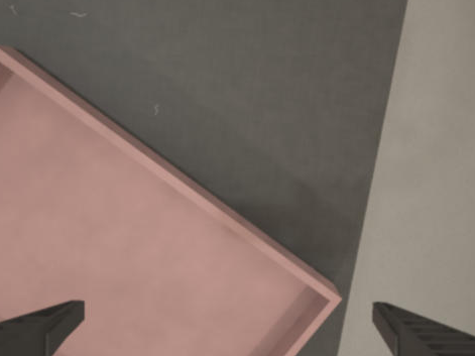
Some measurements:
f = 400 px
Operator: how far do the fingers have to go forward to get to the tray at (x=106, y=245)
Robot: 17.5 centimeters
Operator: how far do the fingers have to go forward to get to point (x=313, y=176)
Robot: 18.8 centimeters
Operator: how far do the fingers have to go forward to get to point (x=326, y=155)
Robot: 18.7 centimeters
Operator: how far do the fingers have to go forward to get to point (x=260, y=350)
Robot: 20.0 centimeters
Operator: What's the sideways correction so the jaws line up with point (x=260, y=350)?
Robot: right 1.0 centimeters
